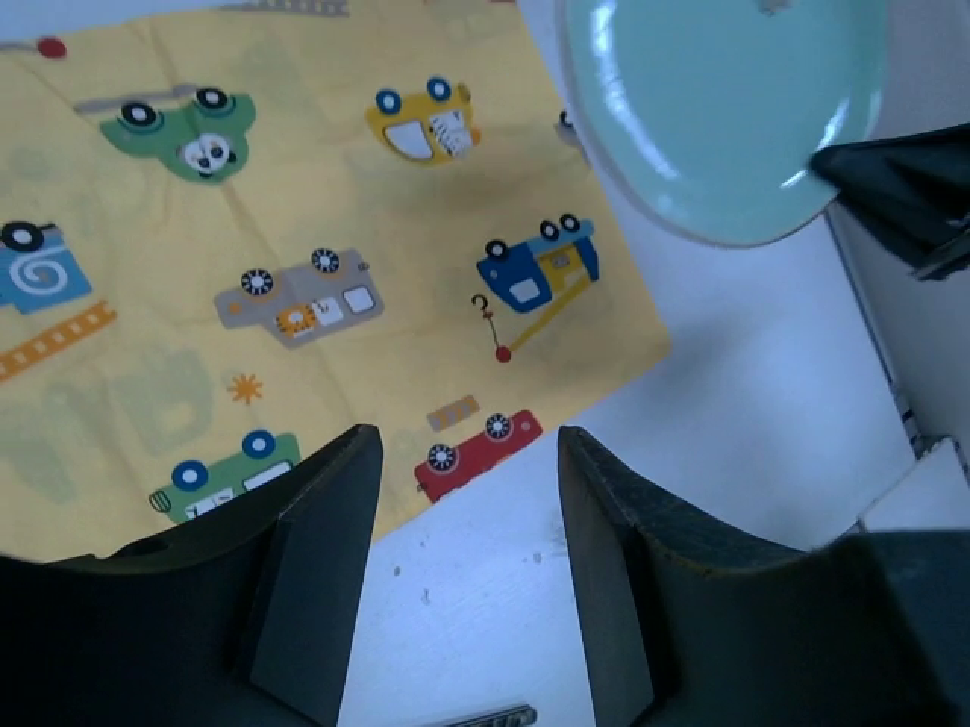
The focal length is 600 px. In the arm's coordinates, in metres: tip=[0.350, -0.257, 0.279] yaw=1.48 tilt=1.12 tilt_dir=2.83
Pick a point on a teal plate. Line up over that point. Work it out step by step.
Teal plate: at (705, 102)
Going straight down, the gripper lands at: (311, 464)
Error right in the image ≈ 0.156 m
Error up in the image ≈ 0.178 m
Image right, in the arm's axes = (cos(yaw), sin(yaw)) = (cos(1.48), sin(1.48)) = (0.091, 0.996)
Image up, in the arm's axes = (-sin(yaw), cos(yaw)) = (-0.996, 0.091)
Move = error right × image right + error up × image up = 0.156 × (0.091, 0.996) + 0.178 × (-0.996, 0.091) = (-0.163, 0.172) m
Target = tip + move = (0.350, -0.257) + (-0.163, 0.172) = (0.187, -0.085) m
Distance to move = √((-0.163)² + 0.172²) = 0.237 m
Lined up before the move (within 0.02 m)? 0.237 ≥ 0.02, so no
